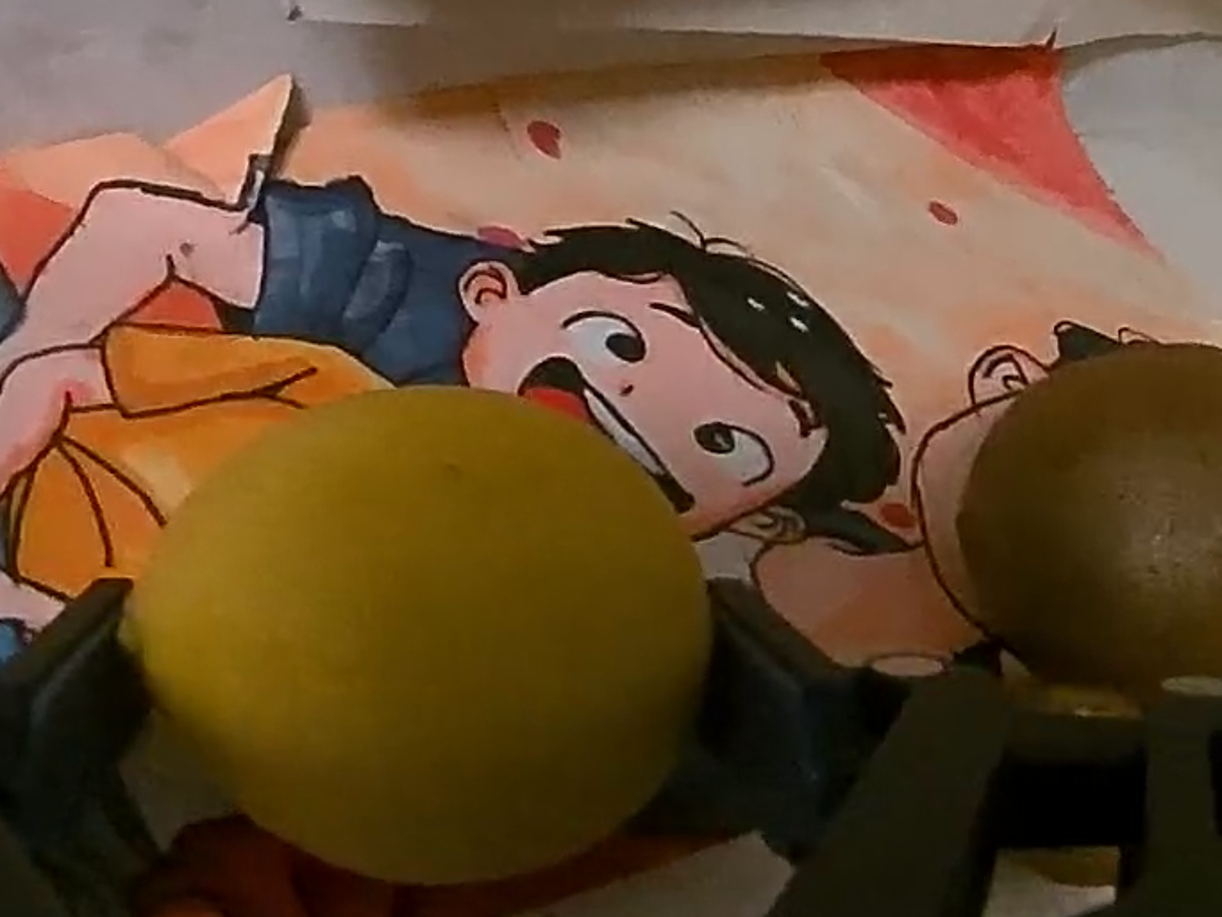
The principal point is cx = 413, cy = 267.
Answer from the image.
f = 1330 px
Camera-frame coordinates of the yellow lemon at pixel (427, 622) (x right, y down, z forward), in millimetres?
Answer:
(1, 33, 126)
